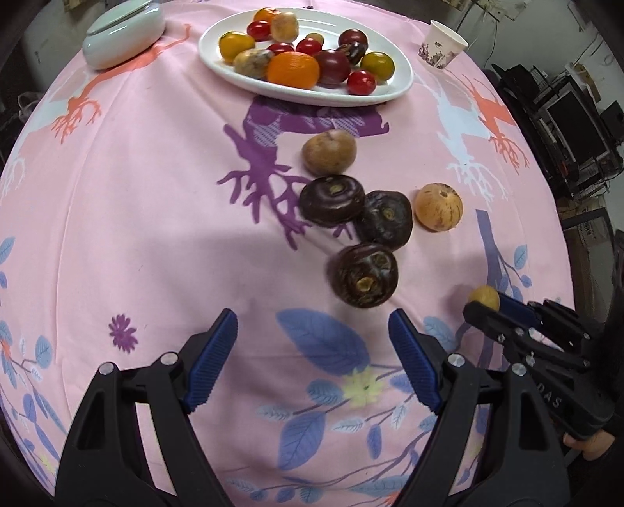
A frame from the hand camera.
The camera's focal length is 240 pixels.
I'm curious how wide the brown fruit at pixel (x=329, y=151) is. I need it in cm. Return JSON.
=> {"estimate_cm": 4.0}
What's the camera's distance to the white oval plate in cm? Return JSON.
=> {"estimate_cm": 21.1}
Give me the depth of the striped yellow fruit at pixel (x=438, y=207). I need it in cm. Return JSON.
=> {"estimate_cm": 16.7}
